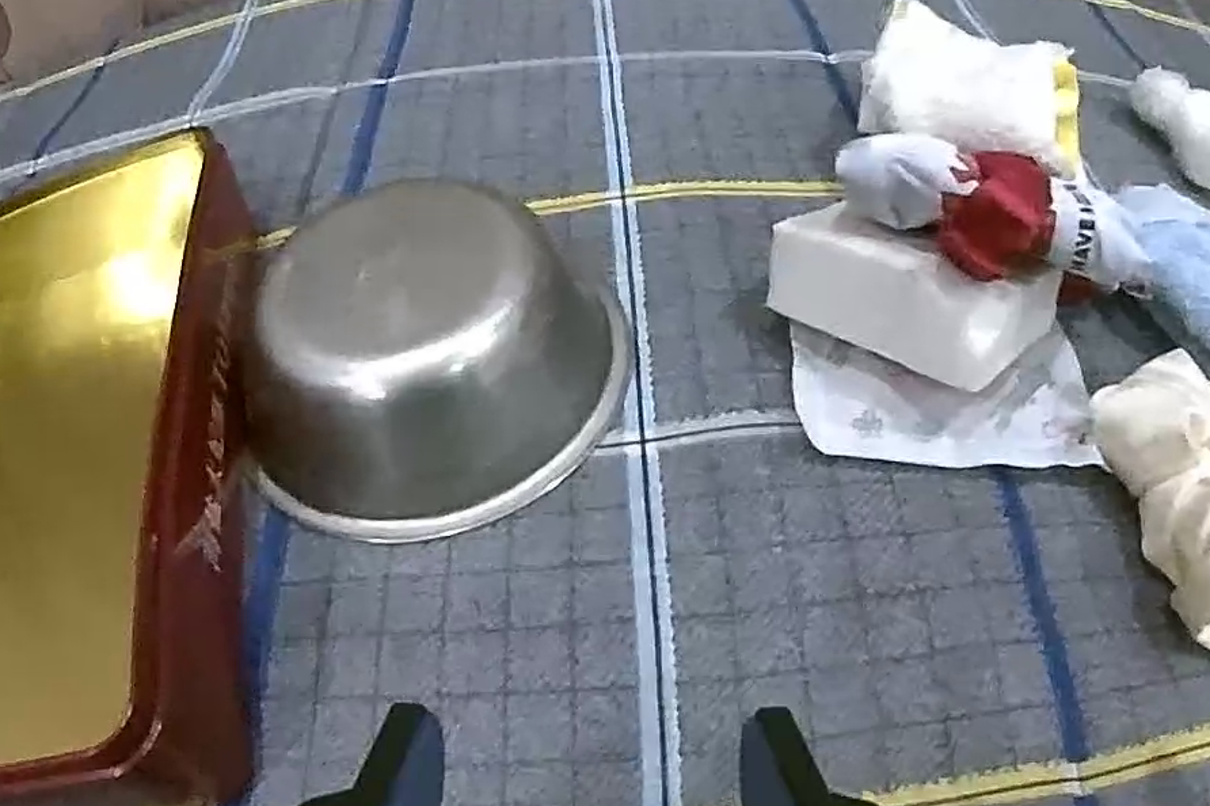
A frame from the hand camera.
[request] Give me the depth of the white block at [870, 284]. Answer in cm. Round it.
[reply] 21
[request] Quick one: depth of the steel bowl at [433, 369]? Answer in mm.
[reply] 207
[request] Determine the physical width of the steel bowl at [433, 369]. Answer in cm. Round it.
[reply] 11
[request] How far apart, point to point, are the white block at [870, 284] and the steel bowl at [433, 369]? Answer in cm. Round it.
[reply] 12
